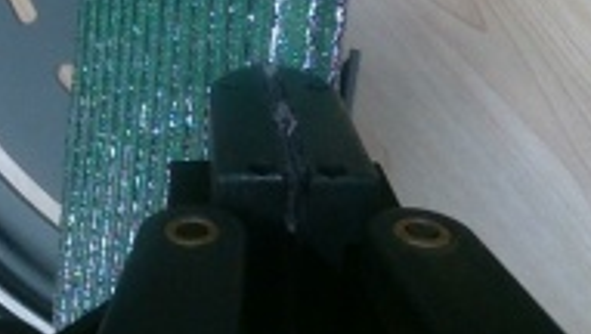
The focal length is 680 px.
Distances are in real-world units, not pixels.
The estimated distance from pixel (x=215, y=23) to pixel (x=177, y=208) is 64 mm.
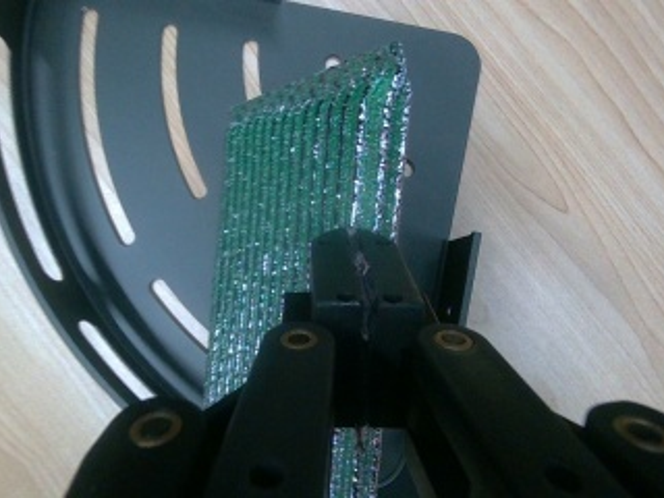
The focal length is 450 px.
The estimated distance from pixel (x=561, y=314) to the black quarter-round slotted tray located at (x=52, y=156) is 252 mm.
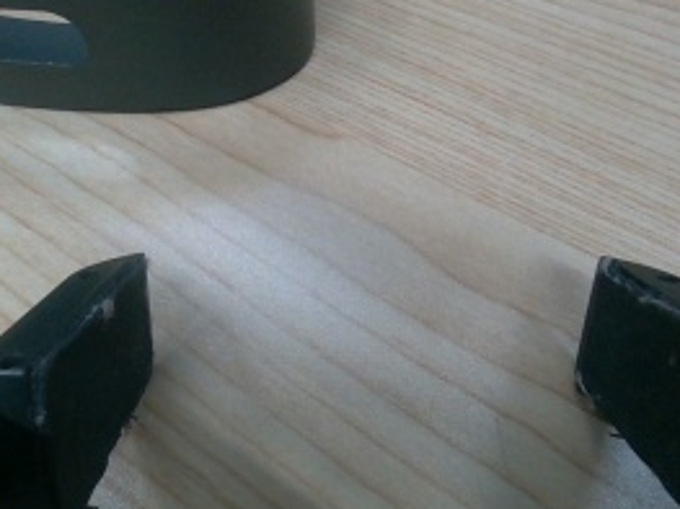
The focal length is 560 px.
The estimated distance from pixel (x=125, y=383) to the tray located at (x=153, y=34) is 73 mm.
